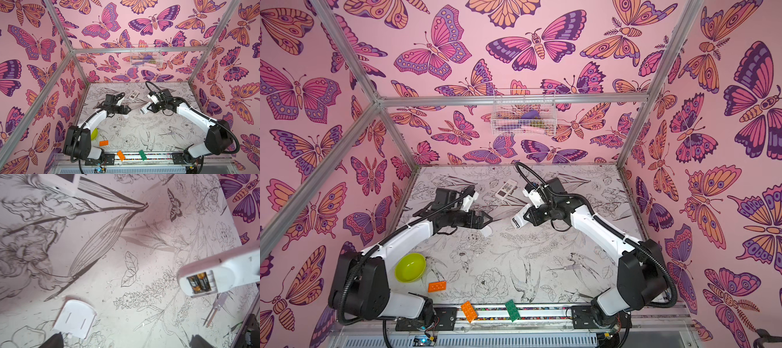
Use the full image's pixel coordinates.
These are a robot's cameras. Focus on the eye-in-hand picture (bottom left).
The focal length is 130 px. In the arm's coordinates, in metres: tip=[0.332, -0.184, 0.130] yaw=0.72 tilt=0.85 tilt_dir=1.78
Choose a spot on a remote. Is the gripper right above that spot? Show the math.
Remote: at (229, 270)
Where the gripper would land: (85, 322)
Offset right in the image: about 0.123 m
Offset up in the image: about 0.058 m
Image right, in the arm's axes = (cos(yaw), sin(yaw)) = (cos(0.72), sin(0.72)) = (0.752, 0.659)
Image up, in the arm's axes = (-sin(yaw), cos(yaw)) = (-0.659, 0.752)
Move = offset right * image right + offset up * image up = 0.123 * (0.752, 0.659) + 0.058 * (-0.659, 0.752) = (0.054, 0.125) m
New position = tip + move = (0.332, -0.184) + (0.054, 0.125) = (0.386, -0.059) m
Length of the move = sqrt(0.054^2 + 0.125^2) = 0.136 m
Lined up (within 0.02 m)? 0.136 >= 0.02, so no
